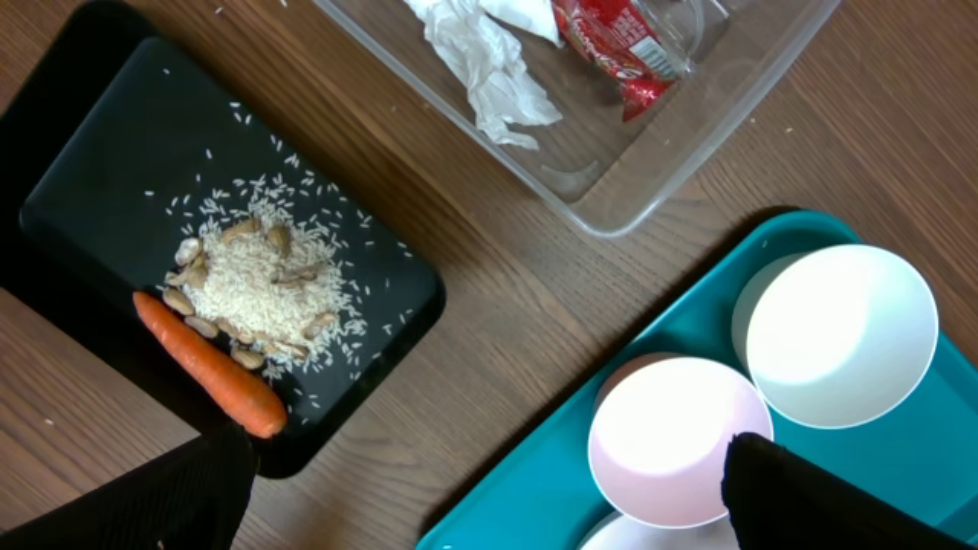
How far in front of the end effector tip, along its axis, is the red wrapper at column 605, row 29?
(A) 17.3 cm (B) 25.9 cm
B
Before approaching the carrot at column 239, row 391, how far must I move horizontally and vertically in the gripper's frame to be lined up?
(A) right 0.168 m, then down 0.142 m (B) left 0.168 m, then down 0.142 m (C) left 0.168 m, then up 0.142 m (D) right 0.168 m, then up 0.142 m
B
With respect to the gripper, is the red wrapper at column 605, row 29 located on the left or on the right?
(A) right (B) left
A
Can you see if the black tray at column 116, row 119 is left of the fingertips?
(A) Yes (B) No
A
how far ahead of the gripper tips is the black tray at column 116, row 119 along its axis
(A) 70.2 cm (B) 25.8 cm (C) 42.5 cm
B
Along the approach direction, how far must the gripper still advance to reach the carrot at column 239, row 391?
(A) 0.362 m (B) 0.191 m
B
